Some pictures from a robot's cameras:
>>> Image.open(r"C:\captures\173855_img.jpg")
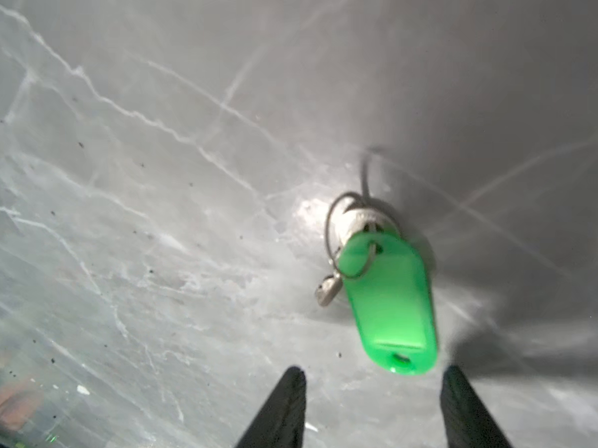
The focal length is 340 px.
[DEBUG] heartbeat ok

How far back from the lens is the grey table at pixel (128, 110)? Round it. 0.10 metres
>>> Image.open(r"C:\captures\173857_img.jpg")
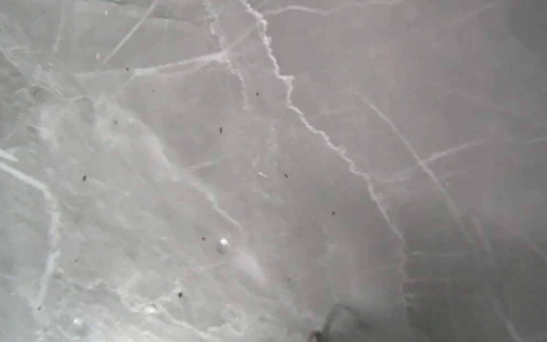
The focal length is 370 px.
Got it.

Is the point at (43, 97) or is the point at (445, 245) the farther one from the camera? the point at (43, 97)
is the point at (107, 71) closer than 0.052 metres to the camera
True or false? false
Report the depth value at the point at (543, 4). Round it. 0.10 metres
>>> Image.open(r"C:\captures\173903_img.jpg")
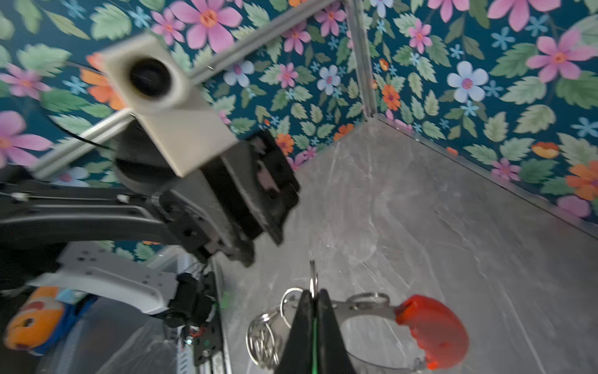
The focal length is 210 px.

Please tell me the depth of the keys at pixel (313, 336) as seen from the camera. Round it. 0.07 metres
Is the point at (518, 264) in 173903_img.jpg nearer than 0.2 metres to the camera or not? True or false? false
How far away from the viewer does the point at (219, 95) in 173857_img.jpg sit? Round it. 0.12 metres
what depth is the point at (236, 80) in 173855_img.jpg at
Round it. 0.08 metres
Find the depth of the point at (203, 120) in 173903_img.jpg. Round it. 0.15 metres
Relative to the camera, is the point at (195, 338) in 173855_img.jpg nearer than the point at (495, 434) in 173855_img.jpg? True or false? false
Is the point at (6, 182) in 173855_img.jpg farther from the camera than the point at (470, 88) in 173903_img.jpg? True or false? false
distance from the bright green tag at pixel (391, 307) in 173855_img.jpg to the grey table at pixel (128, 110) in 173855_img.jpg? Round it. 0.09 metres
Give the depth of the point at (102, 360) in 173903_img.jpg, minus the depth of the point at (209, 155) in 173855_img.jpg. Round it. 0.46 metres
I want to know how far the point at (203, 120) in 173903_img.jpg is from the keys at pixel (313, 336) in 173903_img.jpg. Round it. 0.14 metres
